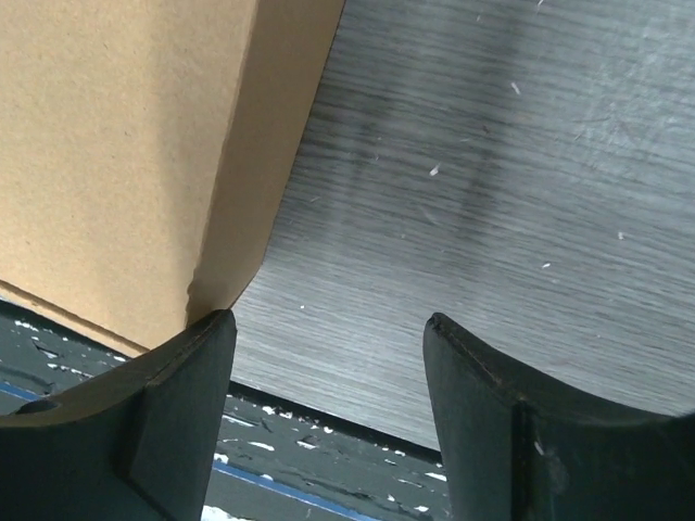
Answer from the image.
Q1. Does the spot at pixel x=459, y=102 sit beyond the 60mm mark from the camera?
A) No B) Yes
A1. B) Yes

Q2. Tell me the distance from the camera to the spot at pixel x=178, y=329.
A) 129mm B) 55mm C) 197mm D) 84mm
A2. A) 129mm

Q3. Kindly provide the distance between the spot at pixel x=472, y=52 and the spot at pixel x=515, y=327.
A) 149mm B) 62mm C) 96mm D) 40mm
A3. C) 96mm

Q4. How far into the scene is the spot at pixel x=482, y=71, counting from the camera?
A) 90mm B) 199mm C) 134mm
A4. C) 134mm

